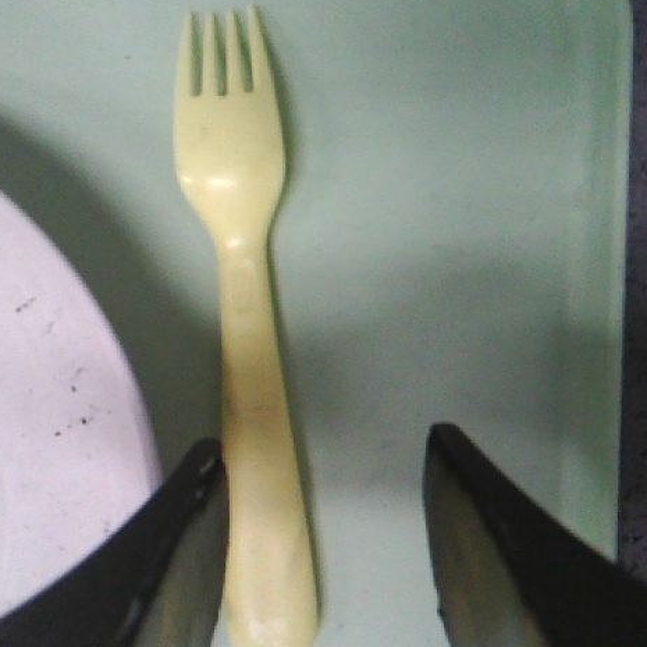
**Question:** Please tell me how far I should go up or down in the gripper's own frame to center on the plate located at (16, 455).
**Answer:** 2.1 cm down.

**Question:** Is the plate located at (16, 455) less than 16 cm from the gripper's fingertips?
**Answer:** Yes.

